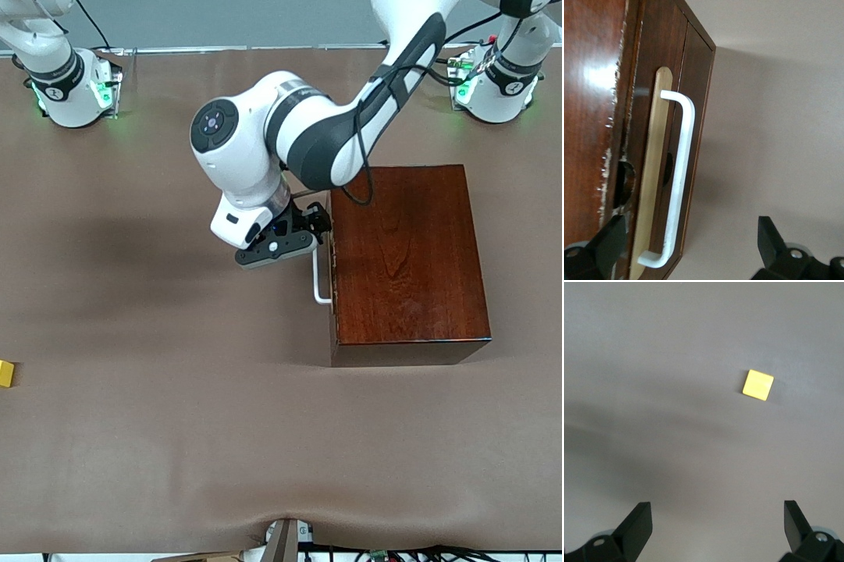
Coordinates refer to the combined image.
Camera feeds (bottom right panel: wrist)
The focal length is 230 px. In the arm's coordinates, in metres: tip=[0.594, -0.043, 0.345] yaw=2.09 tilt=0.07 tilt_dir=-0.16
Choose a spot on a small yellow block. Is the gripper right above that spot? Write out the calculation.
Small yellow block: pixel (757, 385)
Where the gripper would land: (733, 423)
Gap right in the picture ≈ 0.049 m
Gap up in the picture ≈ 0.085 m
Picture right, in the arm's axes = (cos(yaw), sin(yaw)) = (cos(2.09), sin(2.09)) = (-0.496, 0.868)
Picture up, in the arm's axes = (-sin(yaw), cos(yaw)) = (-0.868, -0.496)
Move = gap right × picture right + gap up × picture up = 0.049 × (-0.496, 0.868) + 0.085 × (-0.868, -0.496) = (-0.098, 0.000) m
New position = tip + move = (0.594, -0.043) + (-0.098, 0.000) = (0.496, -0.043) m
Length of the move = √((-0.098)² + 0.000²) = 0.098 m
Lined up (within 0.02 m)? 0.098 ≥ 0.02, so no
